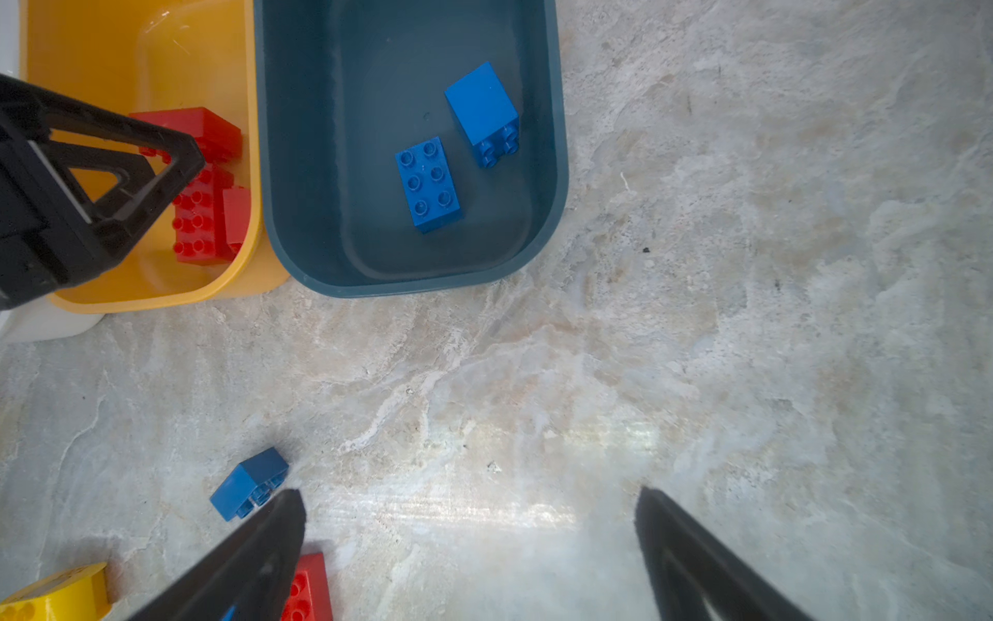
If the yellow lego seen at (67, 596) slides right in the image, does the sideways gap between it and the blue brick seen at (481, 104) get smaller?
Yes.
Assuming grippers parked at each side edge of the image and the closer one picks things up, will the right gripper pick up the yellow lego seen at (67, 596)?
No.
